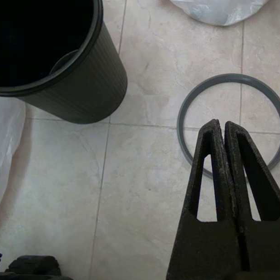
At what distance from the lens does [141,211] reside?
0.655 metres

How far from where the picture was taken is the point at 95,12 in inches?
18.37

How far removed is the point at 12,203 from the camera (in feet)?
2.359

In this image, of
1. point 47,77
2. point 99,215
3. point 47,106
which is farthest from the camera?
point 99,215

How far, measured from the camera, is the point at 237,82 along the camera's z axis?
0.668 metres

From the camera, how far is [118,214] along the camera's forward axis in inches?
26.17

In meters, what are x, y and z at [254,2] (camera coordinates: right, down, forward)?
(0.264, -0.323, 0.646)

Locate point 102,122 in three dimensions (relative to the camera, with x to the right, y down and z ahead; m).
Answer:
(-0.086, -0.041, 0.722)

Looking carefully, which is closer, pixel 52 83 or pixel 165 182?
pixel 52 83

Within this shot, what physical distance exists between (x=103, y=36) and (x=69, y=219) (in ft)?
1.316

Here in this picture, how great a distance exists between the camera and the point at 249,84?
2.163 ft

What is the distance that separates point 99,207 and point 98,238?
6.7 centimetres

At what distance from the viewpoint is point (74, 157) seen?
715 millimetres

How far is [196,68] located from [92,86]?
0.274 meters

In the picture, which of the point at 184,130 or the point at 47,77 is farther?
the point at 184,130

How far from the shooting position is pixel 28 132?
750mm

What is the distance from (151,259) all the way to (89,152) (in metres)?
0.276

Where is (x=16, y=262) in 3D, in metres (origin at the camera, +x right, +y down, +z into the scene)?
(-0.222, 0.227, 0.590)

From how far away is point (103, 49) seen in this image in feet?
1.681

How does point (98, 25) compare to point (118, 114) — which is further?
point (118, 114)

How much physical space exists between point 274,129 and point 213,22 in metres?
0.300

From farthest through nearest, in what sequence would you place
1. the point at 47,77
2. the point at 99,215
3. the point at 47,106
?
the point at 99,215
the point at 47,106
the point at 47,77

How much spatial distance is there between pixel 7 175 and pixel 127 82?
0.331 metres
